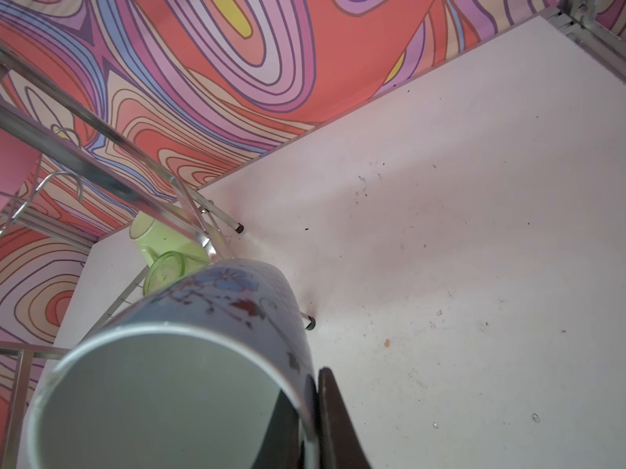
Is point x=517, y=165 out past 0.1 m from the camera? yes
Check which of point x=107, y=187 and point x=130, y=24 is farther from the camera. point x=130, y=24
Work out how far point x=354, y=16 is from the camera's viewpoint. approximately 0.408 m
Quick one: depth of point x=569, y=372? approximately 0.223 m
How far away does point x=584, y=416 sit from the point where this was shot? approximately 0.209 m
Range to point x=503, y=347? approximately 0.248 m
If you stretched a string from point x=569, y=372 straight to point x=517, y=165, how long would it be? approximately 0.205 m
